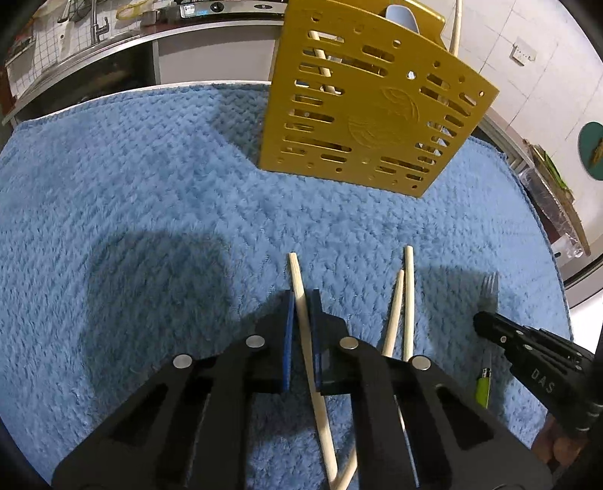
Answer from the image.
distance from camera to the chopstick near <298, 279>? Roughly is fine.
Answer:
13 cm
How far back from the lens is the spot at <466, 317>? Roughly is fine.
Answer:
15 cm
farther from camera: the spot at <149, 222> than the spot at <374, 176>? (Y/N)
Answer:
N
Now find how far the spot at <168, 237> is from the chopstick near <298, 279>. Roughly is fine.
Answer:
8 cm
Checking: how far is the spot at <120, 138> from my camera right now? Roughly is fine.
Answer:
16 cm
What's the z-distance of the spot at <250, 329> from the camera? Roughly is fine.
Answer:
11 cm
Tell me the distance from the viewpoint to the spot at <376, 132>. Roughly is fine.
Answer:
14 cm
Where along the depth axis is the spot at <168, 237>, counting from the camera? Roughly is fine.
Answer:
13 cm
